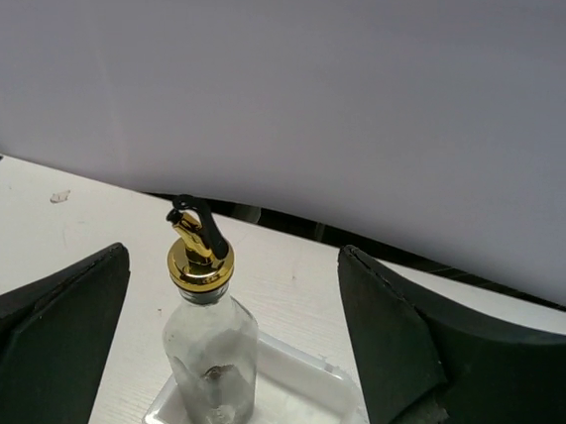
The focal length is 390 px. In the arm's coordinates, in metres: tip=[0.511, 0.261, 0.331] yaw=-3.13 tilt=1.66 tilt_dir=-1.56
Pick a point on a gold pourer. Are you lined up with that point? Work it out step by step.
Gold pourer: pixel (199, 266)
Going straight down, the gripper lands: below the picture
Gap right in the picture: about -0.019 m
Gap up in the picture: about 0.024 m
Picture right, in the arm's axes = (cos(yaw), sin(yaw)) = (cos(-3.13), sin(-3.13)) = (-1.000, -0.012)
Picture up, in the arm's axes = (-sin(yaw), cos(yaw)) = (0.012, -1.000)
Move = gap right * picture right + gap up * picture up = -0.019 * (-1.000, -0.012) + 0.024 * (0.012, -1.000) = (0.019, -0.024) m
Goal = tip + move = (0.511, 0.261) + (0.019, -0.024) = (0.530, 0.237) m
Length of the move = sqrt(0.019^2 + (-0.024)^2) = 0.031 m
Lined up (within 0.02 m)? 0.031 >= 0.02, so no
